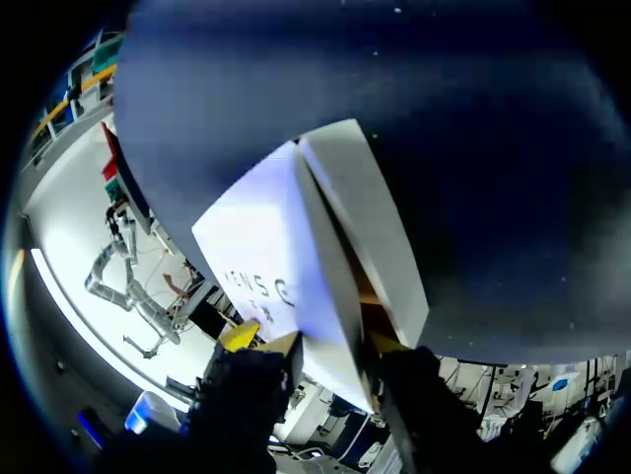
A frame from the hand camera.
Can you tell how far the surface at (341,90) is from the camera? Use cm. 7.1 centimetres
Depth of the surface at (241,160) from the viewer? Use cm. 13.4 centimetres
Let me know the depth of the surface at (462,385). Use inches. 82.0 inches
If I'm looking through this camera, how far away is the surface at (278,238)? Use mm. 81 millimetres
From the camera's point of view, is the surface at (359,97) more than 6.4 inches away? nope
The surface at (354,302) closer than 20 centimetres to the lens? yep
